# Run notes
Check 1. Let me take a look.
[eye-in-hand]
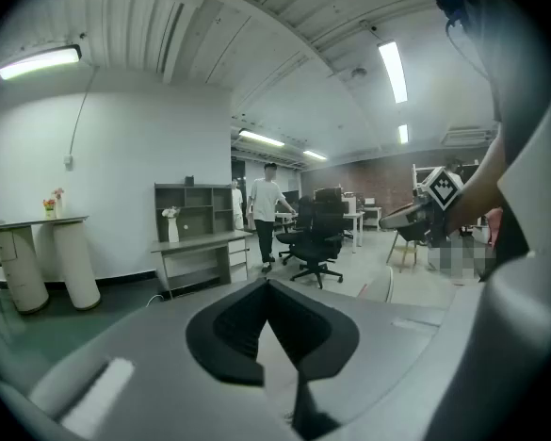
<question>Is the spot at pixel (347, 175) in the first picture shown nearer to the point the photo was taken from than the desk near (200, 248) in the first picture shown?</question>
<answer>No</answer>
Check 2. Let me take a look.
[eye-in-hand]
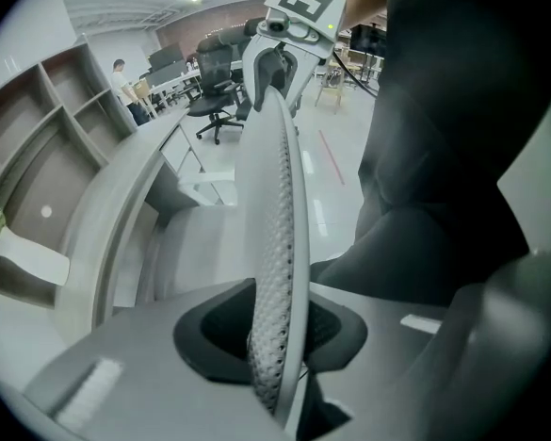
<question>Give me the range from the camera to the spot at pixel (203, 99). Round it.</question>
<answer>1.2 meters from the camera.</answer>
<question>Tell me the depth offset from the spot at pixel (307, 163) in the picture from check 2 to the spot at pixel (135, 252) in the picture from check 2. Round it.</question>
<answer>Looks like -0.7 meters.</answer>
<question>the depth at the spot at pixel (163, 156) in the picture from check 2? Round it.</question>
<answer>The camera is 0.4 meters from the spot at pixel (163, 156) in the picture from check 2.</answer>
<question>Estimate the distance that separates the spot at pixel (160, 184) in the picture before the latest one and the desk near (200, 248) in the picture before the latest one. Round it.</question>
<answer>It comes to 0.8 meters.</answer>
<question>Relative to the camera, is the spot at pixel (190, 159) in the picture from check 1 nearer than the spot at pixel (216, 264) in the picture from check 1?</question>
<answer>Yes</answer>
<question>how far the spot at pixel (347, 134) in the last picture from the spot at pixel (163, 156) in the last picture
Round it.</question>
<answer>Approximately 1.9 meters.</answer>
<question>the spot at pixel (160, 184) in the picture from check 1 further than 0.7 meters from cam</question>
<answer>Yes</answer>
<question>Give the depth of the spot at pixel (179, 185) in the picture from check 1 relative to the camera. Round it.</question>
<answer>It's roughly 1.3 meters from the lens.</answer>
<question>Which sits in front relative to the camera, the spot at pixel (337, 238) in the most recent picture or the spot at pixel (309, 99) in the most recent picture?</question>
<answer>The spot at pixel (337, 238) in the most recent picture sits closer.</answer>
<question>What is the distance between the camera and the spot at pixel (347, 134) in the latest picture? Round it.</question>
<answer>The depth is 1.5 meters.</answer>
